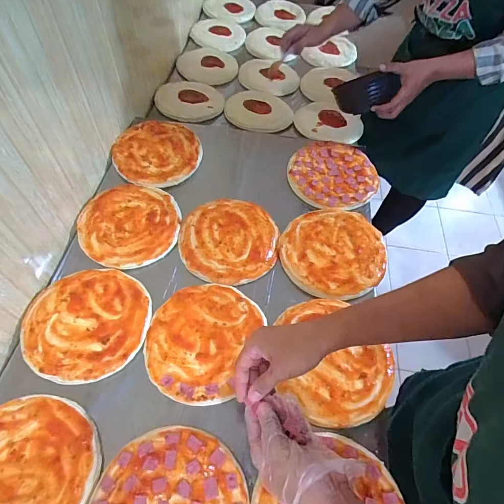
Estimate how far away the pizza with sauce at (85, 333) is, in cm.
55.6
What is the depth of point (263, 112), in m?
0.961
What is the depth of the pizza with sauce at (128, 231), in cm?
66.7
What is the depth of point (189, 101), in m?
0.964
